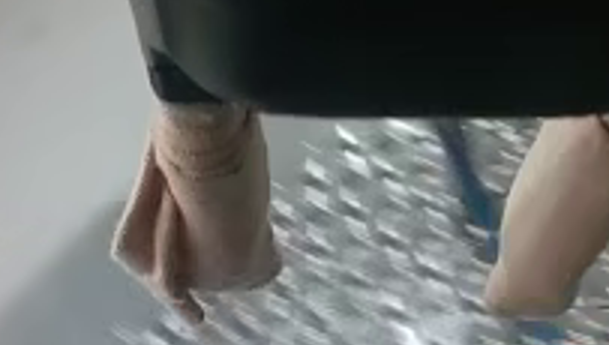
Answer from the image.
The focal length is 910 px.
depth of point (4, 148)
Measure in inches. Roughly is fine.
About 16 inches

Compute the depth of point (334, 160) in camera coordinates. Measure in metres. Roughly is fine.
About 0.35 metres

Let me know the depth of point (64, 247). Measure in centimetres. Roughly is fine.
About 36 centimetres

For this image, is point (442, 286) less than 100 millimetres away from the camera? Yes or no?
No

